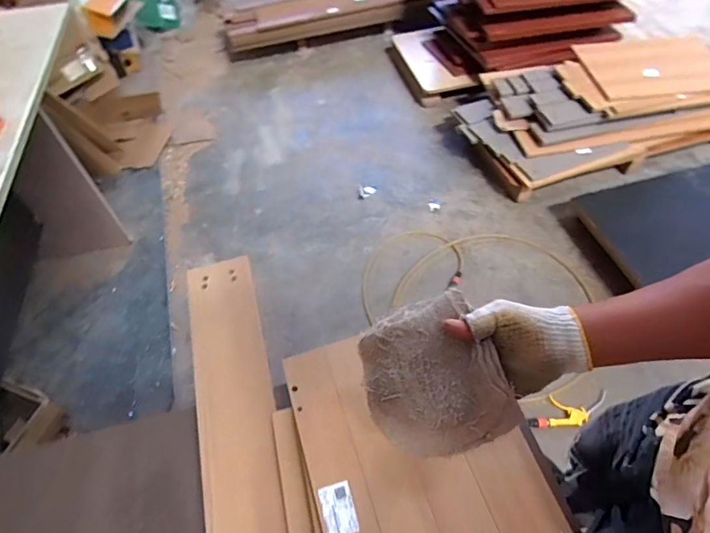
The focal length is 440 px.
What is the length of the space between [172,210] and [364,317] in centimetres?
89.5

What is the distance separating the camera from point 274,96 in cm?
214.4

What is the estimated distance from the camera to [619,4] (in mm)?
1848

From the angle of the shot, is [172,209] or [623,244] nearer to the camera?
[623,244]

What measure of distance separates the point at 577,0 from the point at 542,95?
502 mm

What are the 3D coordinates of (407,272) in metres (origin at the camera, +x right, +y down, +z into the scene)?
(0.188, 0.022, 1.561)

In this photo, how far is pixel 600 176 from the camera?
172.4 cm

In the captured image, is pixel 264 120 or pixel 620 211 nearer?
pixel 620 211

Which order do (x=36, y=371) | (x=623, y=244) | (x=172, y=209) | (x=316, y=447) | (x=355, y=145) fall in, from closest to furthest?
1. (x=316, y=447)
2. (x=36, y=371)
3. (x=623, y=244)
4. (x=172, y=209)
5. (x=355, y=145)

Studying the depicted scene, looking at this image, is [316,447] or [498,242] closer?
[316,447]

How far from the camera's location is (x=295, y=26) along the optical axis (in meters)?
2.23

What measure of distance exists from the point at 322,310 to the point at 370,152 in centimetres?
75.4

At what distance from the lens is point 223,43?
2.30m

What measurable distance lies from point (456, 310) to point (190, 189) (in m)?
1.65

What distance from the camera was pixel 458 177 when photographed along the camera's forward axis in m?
1.80

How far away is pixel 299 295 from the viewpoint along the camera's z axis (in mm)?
1645

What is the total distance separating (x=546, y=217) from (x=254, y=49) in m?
1.67

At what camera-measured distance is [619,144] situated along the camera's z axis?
1.69 m

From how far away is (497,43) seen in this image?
1870 millimetres

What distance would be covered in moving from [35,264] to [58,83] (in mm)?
754

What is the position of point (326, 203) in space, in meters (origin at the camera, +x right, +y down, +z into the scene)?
(-0.116, -0.258, 1.788)

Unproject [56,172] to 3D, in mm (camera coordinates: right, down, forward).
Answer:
(-996, -314, 1453)

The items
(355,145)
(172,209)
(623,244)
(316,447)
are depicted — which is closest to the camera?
(316,447)
